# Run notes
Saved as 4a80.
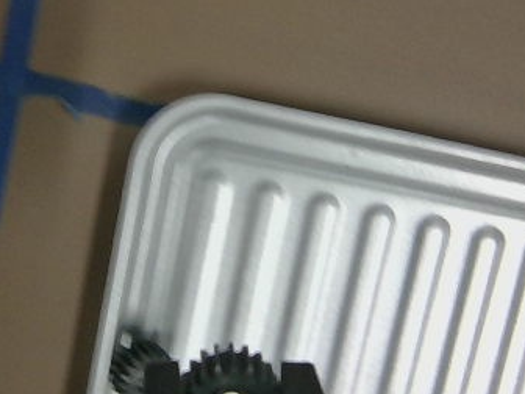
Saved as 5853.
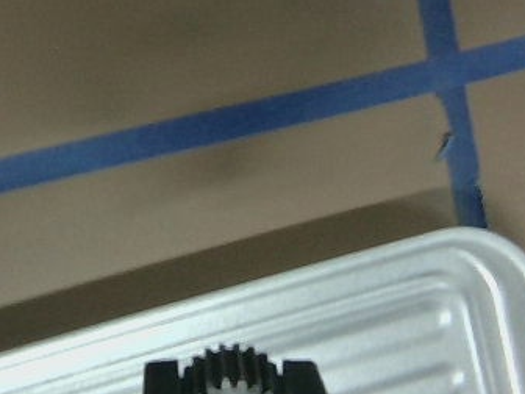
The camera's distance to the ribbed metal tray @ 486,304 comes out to 24 cm.
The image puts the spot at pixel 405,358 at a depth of 23 cm.
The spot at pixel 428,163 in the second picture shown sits 23 cm from the camera.
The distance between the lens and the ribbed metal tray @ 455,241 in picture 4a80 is 27 cm.
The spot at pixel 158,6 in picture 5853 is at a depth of 21 cm.
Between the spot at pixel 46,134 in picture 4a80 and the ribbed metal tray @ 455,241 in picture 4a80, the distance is 15 cm.
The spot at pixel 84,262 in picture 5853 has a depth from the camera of 21 cm.
